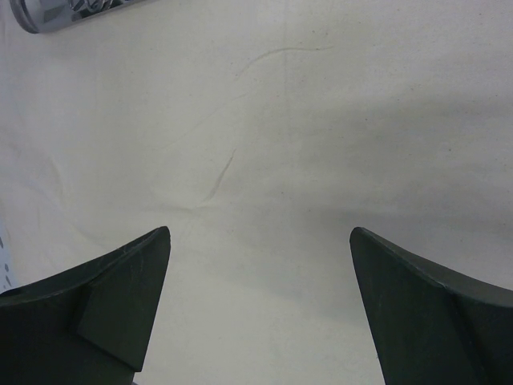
Q1. How much do the fingers need to go left or right to get in line with the instrument at (40,16)? No need to be exact. Say it as you would aloud.
A1. left by eight inches

Q2. Determine how far the end effector tips are from the cloth at (262,127). No need to be exact. Say it as you would aloud.
A2. three inches

Q3. From the camera, how far is the instrument at (40,16)? No need to be exact. Say it as you would aloud.
A3. eleven inches

